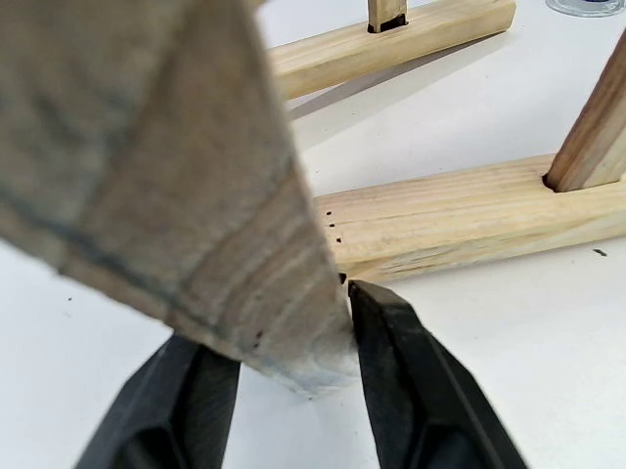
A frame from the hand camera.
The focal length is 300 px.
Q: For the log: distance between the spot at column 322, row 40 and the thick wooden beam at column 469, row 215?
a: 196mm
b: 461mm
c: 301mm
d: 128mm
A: a
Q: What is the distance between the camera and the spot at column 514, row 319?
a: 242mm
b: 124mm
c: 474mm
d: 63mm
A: b
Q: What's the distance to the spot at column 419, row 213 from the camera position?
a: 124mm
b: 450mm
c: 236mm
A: a
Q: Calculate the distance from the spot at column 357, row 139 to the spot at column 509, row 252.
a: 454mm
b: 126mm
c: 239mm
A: b
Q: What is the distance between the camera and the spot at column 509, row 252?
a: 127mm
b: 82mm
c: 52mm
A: a
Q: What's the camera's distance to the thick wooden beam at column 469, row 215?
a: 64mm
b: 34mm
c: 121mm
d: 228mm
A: c
